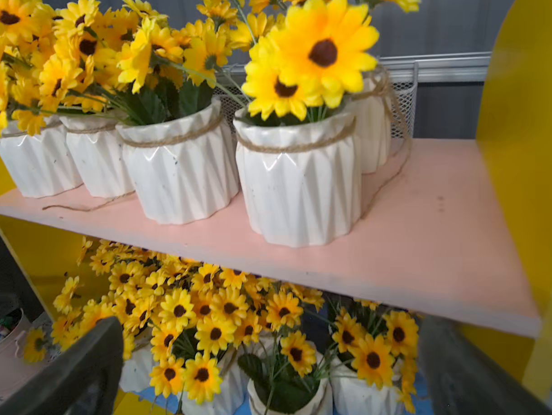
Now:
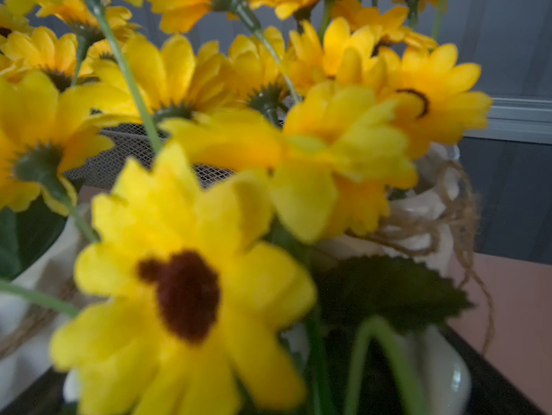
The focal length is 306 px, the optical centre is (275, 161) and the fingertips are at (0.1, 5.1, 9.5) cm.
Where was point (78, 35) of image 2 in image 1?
[214, 21]
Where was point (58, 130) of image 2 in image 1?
[216, 50]
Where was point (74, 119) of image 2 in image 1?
[221, 46]
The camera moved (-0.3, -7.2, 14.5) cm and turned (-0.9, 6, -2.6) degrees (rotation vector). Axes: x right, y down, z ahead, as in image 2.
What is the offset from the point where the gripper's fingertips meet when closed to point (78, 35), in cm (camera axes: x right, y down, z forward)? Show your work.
In image 1: (214, 21)
Lens distortion: small
Without the rotation = (214, 21) rotated by (0.9, -6, 2.6) degrees = (186, 8)
Parallax in x = 186 - 78 = 108 px
Pixels from centre = 186 - 275 = -89 px
Depth = (focal length · move right - pixels from centre · move ahead) / parallax = (306 · (-0.3) - (-89) · 14.5) / 108 = (-91.8 - (-1290.5)) / 108 = 1198.7 / 108 = 11.1 cm
Right of the camera ≈ -7.2 cm
Down from the camera ≈ -4.2 cm
Offset = (right, down, depth) - fingertips = (-7.2, -4.2, 11.1) - (0.1, 5.1, 9.5) = (-7.3, -9.3, 1.6) cm
Between the fingers? no
